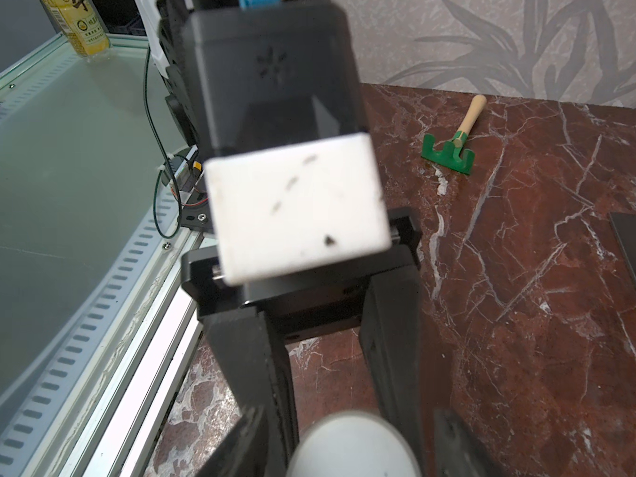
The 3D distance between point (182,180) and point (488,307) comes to 419 mm.
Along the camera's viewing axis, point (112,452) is 290 mm out.
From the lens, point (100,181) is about 486 mm away.
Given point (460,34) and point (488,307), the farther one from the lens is point (460,34).
